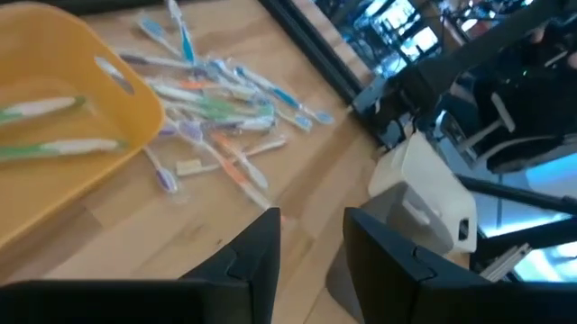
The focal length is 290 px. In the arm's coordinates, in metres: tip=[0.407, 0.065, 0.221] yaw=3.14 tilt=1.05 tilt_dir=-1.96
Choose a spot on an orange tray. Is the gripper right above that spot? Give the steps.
Orange tray: at (50, 45)
Going straight down, the gripper lands at: (165, 299)
Gap right in the image ≈ -0.157 m
Gap up in the image ≈ 0.189 m
Image right, in the arm's axes = (cos(yaw), sin(yaw)) = (cos(3.14), sin(3.14)) = (-1.000, 0.002)
Image up, in the arm's axes = (-sin(yaw), cos(yaw)) = (-0.002, -1.000)
Move = gap right · image right + gap up · image up = -0.157 · (-1.000, 0.002) + 0.189 · (-0.002, -1.000) = (0.157, -0.189) m
New position = tip + move = (0.407, 0.065) + (0.157, -0.189) = (0.564, -0.124) m
Length of the move = √(0.157² + (-0.189)²) = 0.246 m
Lined up (within 0.02 m)? 0.246 ≥ 0.02, so no
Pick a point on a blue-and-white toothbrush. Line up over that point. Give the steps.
Blue-and-white toothbrush: at (321, 116)
Going straight down, the gripper lands at: (165, 299)
Gap right in the image ≈ 0.199 m
Gap up in the image ≈ 0.321 m
Image right, in the arm's axes = (cos(yaw), sin(yaw)) = (cos(3.14), sin(3.14)) = (-1.000, 0.002)
Image up, in the arm's axes = (-sin(yaw), cos(yaw)) = (-0.002, -1.000)
Move = gap right · image right + gap up · image up = 0.199 · (-1.000, 0.002) + 0.321 · (-0.002, -1.000) = (-0.200, -0.321) m
New position = tip + move = (0.407, 0.065) + (-0.200, -0.321) = (0.207, -0.256) m
Length of the move = √((-0.200)² + (-0.321)²) = 0.378 m
Lined up already (within 0.02 m)? 0.378 ≥ 0.02, so no
